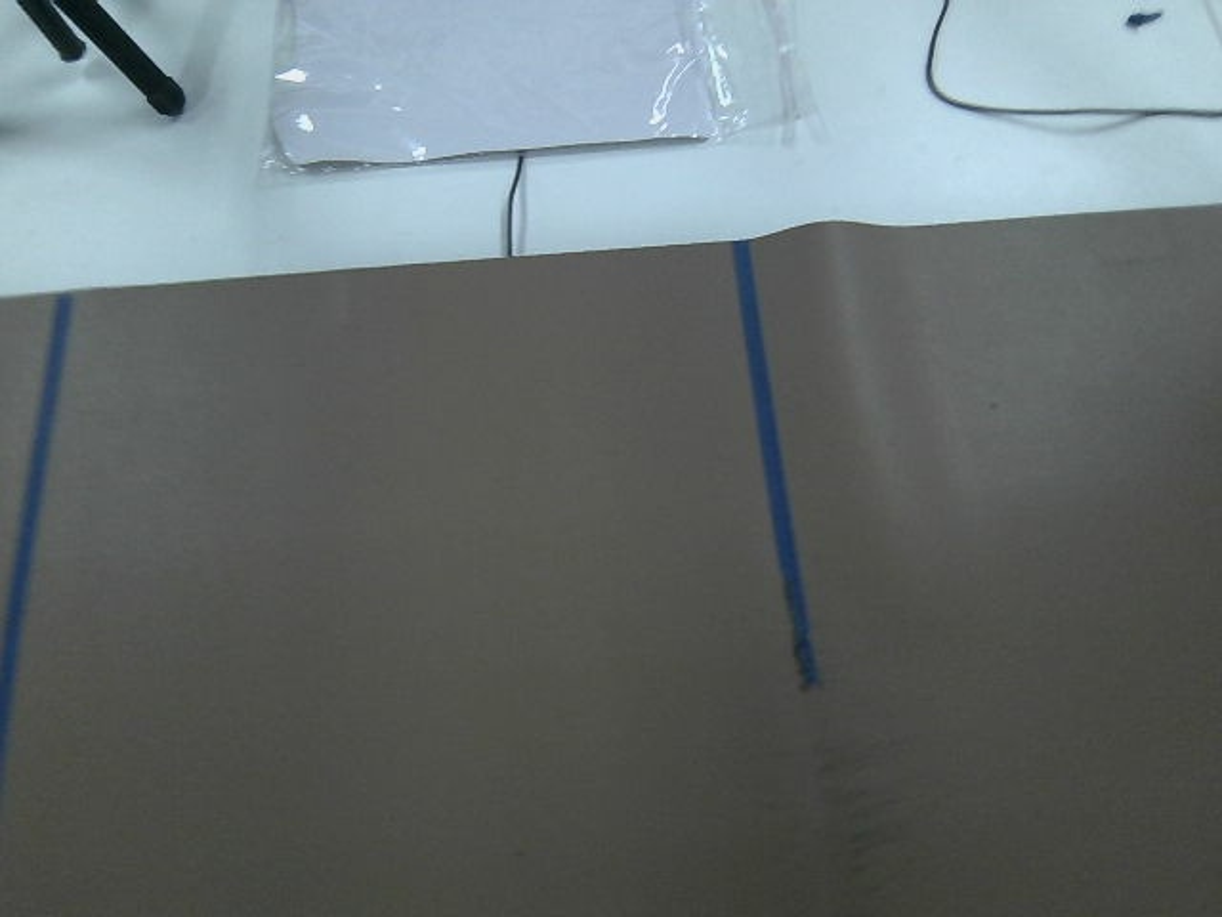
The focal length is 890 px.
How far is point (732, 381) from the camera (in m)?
0.484
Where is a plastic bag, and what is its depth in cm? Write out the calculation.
Location: (537, 79)
Edge pixels: (277, 83), (797, 83)
Size in pixels = 797 − 277 = 520 px
True size ≈ 40.5 cm
Distance from the camera = focal length × true size ÷ size in pixels = 890 × 40.5 ÷ 520 = 69.3 cm
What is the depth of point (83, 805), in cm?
42.5
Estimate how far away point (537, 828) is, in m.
0.410
